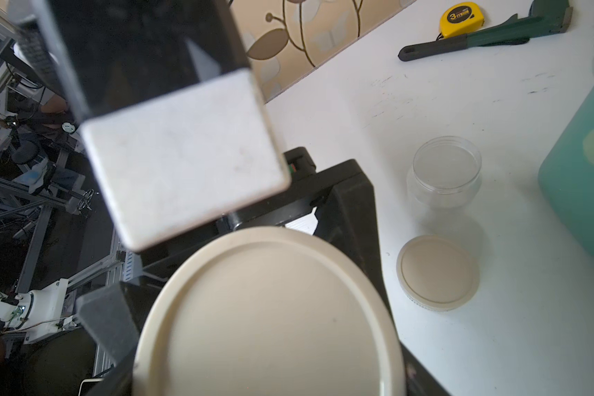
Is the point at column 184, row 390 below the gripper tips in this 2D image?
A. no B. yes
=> B.
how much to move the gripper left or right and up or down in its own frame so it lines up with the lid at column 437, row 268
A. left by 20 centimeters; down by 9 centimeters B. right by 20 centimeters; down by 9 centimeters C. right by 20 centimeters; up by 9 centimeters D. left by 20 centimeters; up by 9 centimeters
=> B.
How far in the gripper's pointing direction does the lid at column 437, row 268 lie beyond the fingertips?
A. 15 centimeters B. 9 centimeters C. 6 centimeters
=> A.
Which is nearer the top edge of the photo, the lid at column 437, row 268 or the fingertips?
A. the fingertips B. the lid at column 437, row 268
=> B.
